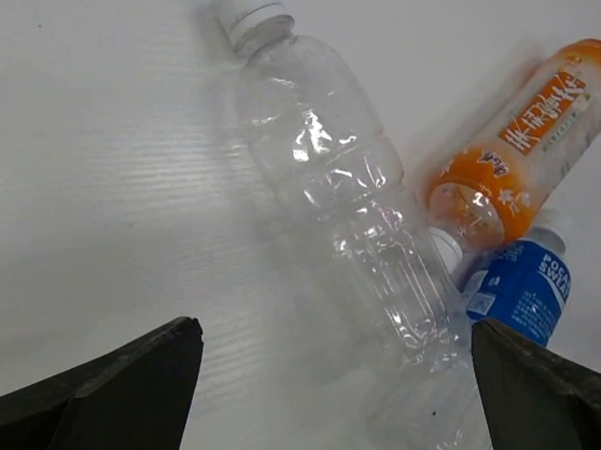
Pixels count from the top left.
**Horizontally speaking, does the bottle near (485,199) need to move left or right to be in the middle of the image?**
left

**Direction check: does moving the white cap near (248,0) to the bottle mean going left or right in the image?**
right

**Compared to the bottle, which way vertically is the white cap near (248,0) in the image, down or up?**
up

